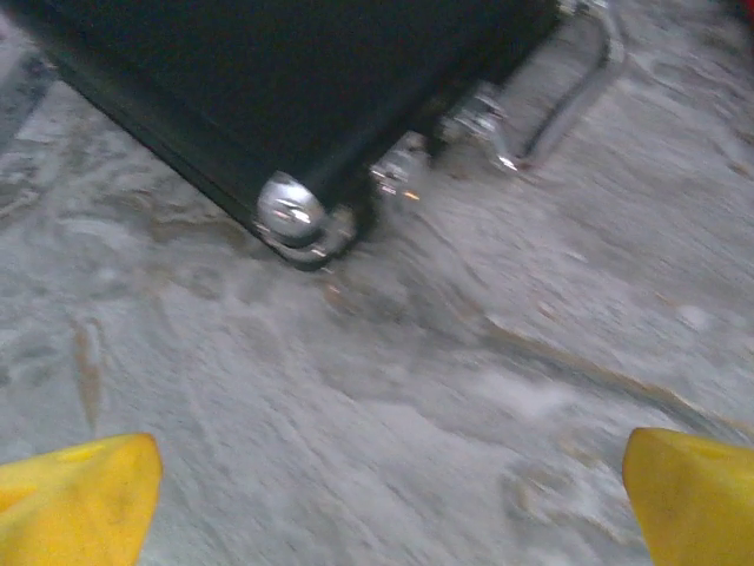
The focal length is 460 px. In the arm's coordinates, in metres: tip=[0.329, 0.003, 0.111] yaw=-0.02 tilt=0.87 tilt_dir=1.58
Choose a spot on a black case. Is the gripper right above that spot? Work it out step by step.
Black case: pixel (271, 94)
Where the gripper would land: (399, 474)
Error right in the picture ≈ -0.045 m
Error up in the picture ≈ 0.128 m
Picture right, in the arm's axes = (cos(yaw), sin(yaw)) = (cos(-0.02), sin(-0.02)) = (1.000, -0.020)
Picture up, in the arm's axes = (-sin(yaw), cos(yaw)) = (0.020, 1.000)
Move = error right × picture right + error up × picture up = -0.045 × (1.000, -0.020) + 0.128 × (0.020, 1.000) = (-0.042, 0.129) m
Target = tip + move = (0.329, 0.003) + (-0.042, 0.129) = (0.287, 0.132) m
Length of the move = √((-0.042)² + 0.129²) = 0.136 m
Lined up (within 0.02 m)? 0.136 ≥ 0.02, so no
